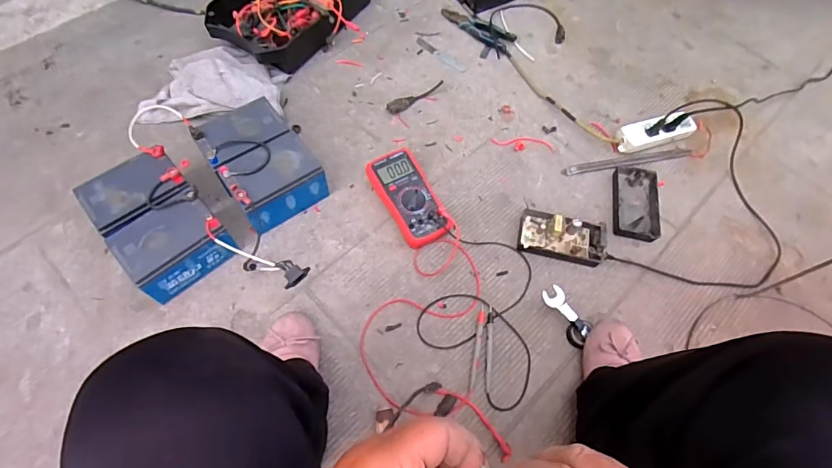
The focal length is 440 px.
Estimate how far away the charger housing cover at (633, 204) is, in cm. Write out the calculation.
Opposite edges: (635, 167), (635, 239)
Physical span parallel to the image plane ~ 14.1 cm
Apparent span = 239 - 167 = 72 px
Distance from the camera = focal length * physical span / apparent span = 440 * 14.1 / 72 = 86.2 cm
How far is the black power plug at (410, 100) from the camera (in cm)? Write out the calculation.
Opposite edges: (386, 111), (443, 82)
Physical span parallel to the image plane ~ 13.9 cm
Apparent span = sqrt((443 - 386)**2 + (111 - 82)**2) = 64 px
Distance from the camera = focal length * physical span / apparent span = 440 * 13.9 / 64 = 95.6 cm
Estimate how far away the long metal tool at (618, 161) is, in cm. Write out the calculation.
Opposite edges: (561, 171), (691, 150)
Physical span parallel to the image plane ~ 27.4 cm
Apparent span = sqrt((691 - 561)**2 + (171 - 150)**2) = 132 px
Distance from the camera = focal length * physical span / apparent span = 440 * 27.4 / 132 = 91.3 cm
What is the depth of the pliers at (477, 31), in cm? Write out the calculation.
Opposite edges: (441, 9), (506, 44)
Physical span parallel to the image plane ~ 17.7 cm
Apparent span = sqrt((506 - 441)**2 + (44 - 9)**2) = 74 px
Distance from the camera = focal length * physical span / apparent span = 440 * 17.7 / 74 = 105.2 cm
